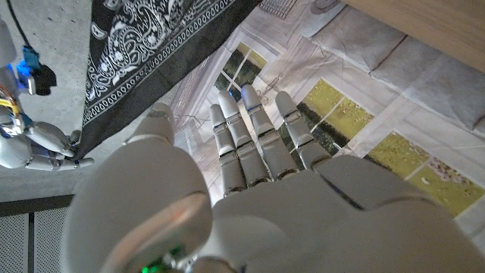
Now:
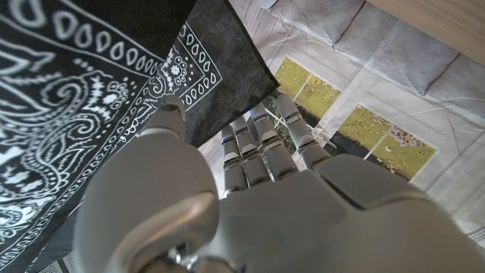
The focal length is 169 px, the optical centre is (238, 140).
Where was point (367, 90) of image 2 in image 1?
[403, 118]
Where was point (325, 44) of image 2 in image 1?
[362, 70]
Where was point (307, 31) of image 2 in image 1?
[344, 58]
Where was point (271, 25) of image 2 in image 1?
[310, 51]
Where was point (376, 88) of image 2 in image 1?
[414, 117]
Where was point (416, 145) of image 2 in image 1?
[461, 182]
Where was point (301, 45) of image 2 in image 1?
[337, 70]
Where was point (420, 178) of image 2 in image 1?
[466, 220]
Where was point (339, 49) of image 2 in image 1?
[375, 76]
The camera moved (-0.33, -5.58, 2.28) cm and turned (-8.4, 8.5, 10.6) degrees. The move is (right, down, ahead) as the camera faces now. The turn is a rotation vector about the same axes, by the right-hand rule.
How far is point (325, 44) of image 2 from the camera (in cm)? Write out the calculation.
Same point in image 1: (362, 70)
Lens distortion: small, but non-square pixels can throw off triangulation
Estimated depth ≈ 38.3 cm
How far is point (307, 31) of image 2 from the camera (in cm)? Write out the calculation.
Same point in image 1: (344, 58)
Lens distortion: small, but non-square pixels can throw off triangulation
Estimated depth ≈ 39.9 cm
